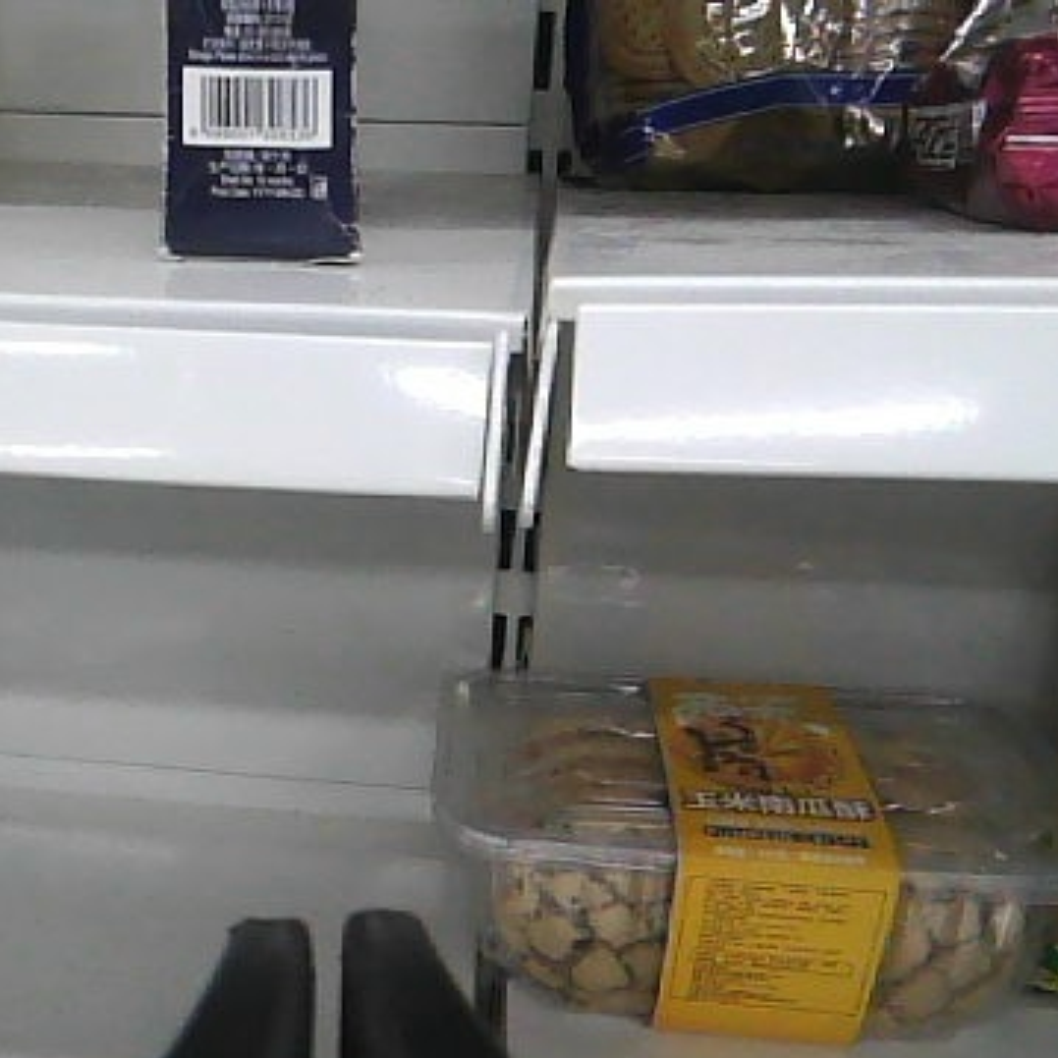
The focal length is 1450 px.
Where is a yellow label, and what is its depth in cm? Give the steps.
Pixel: (785, 891)
Endpoints: (677, 862), (895, 860)
Span in the image = √((895 - 677)² + (862 - 860)²) = 218 px
Actual span ≈ 7.2 cm
Distance = focal length × actual span / span in the image = 1450 × 7.2 / 218 = 47.9 cm
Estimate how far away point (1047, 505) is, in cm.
59.8
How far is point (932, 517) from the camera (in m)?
0.608
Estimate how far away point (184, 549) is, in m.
0.668
